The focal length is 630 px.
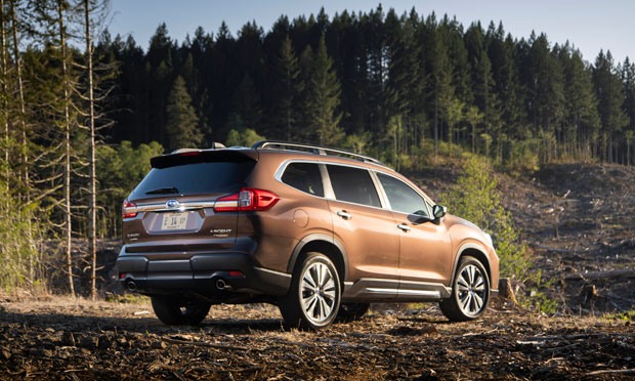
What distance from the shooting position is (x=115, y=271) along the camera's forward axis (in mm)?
39094

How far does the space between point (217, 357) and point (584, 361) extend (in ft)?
8.69

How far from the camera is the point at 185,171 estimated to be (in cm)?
651

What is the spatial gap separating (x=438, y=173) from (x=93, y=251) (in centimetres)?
5465

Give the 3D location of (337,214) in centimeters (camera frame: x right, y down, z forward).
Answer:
(21, 26, 675)

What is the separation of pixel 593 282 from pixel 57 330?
66.1 ft

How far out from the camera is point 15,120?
20.7 m

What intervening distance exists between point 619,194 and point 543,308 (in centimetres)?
5306

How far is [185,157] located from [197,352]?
2.46m

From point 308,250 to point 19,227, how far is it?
9.46m

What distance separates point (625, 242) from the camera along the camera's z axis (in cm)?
3134

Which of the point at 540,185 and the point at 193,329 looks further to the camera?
the point at 540,185

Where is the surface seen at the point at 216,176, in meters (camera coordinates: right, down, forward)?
(-1.00, -0.14, 6.27)

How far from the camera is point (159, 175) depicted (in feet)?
22.0

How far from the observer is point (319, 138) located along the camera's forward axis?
7719 cm

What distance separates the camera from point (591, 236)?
3775 centimetres

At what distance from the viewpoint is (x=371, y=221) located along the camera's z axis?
281 inches

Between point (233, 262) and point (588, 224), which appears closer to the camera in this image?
point (233, 262)

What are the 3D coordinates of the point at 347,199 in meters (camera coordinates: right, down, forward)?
(0.34, 0.10, 7.09)

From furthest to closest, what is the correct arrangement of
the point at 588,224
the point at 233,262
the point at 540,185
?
the point at 540,185 > the point at 588,224 > the point at 233,262

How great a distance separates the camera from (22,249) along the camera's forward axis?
1348 cm

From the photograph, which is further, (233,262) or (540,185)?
(540,185)

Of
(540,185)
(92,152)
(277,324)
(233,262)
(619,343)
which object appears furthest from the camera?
(540,185)
